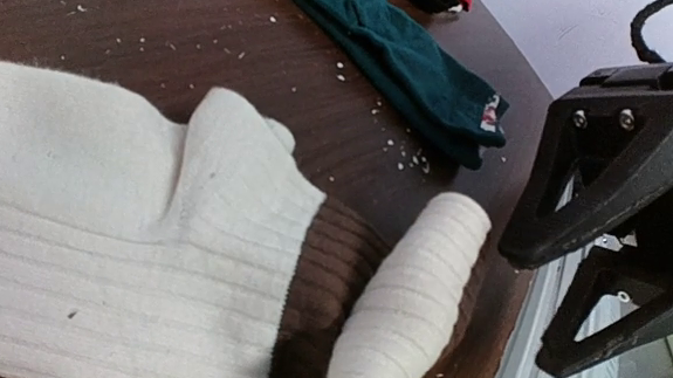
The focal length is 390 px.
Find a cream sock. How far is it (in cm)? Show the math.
Pixel: (397, 331)
Edge pixels: (357, 304), (440, 350)
Apparent size = sqrt((440 - 357)**2 + (350 - 304)**2) = 95 px
Real size ~ 2.3 cm
Distance from the camera = focal length * real size / apparent size = 390 * 2.3 / 95 = 9.4 cm
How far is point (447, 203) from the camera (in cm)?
11.8
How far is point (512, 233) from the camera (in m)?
0.11
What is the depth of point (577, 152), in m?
0.13
